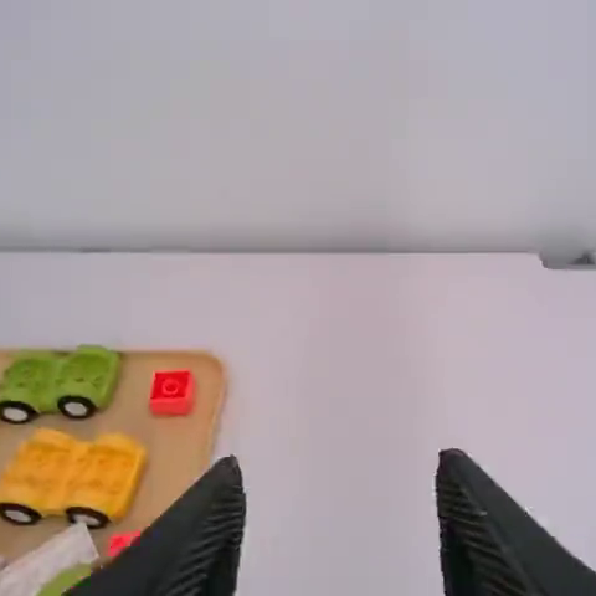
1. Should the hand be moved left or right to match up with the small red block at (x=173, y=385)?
Left, I think.
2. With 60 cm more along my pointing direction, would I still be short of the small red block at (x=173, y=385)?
No.
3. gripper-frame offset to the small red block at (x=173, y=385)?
Shift 13.9 cm to the left, 16.7 cm down and 26.1 cm forward.
